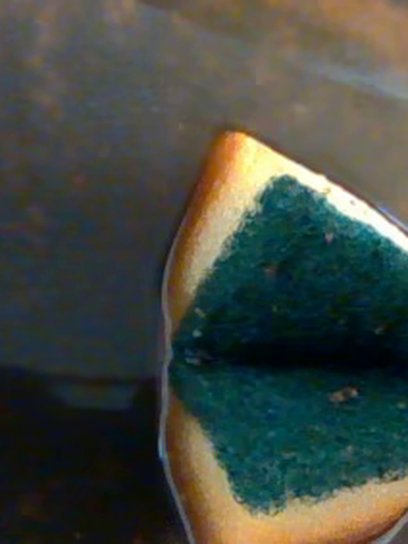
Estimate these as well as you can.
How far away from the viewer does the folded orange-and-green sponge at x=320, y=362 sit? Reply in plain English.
The camera sees the folded orange-and-green sponge at x=320, y=362 at a depth of 7.2cm.
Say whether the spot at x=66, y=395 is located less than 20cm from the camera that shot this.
Yes.
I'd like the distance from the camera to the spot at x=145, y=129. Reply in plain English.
The depth at the spot at x=145, y=129 is 9.3cm.
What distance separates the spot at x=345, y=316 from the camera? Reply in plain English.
From where the picture was taken, the spot at x=345, y=316 is about 7.0cm away.
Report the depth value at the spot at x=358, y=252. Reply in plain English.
Seen from the camera, the spot at x=358, y=252 lies at a depth of 7.0cm.
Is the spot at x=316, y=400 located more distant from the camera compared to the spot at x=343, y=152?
No.
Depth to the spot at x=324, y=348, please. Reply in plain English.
The range from the camera to the spot at x=324, y=348 is 7.1cm.
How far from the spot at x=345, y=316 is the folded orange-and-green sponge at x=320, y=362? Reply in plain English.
The segment joining the folded orange-and-green sponge at x=320, y=362 and the spot at x=345, y=316 has a length of 0.6cm.
